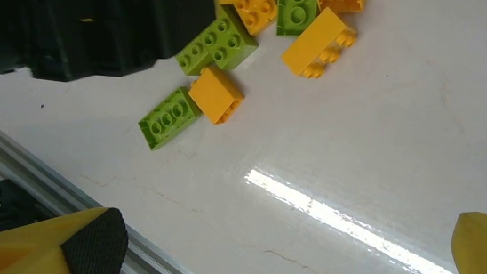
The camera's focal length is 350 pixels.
The side of the image the lime green brick @ column 176, row 112 must move toward to reach the orange lego @ column 255, row 7 is the right.
The way the orange lego @ column 255, row 7 must go, vertically in the frame, to land at the lime green brick @ column 176, row 112 is down.
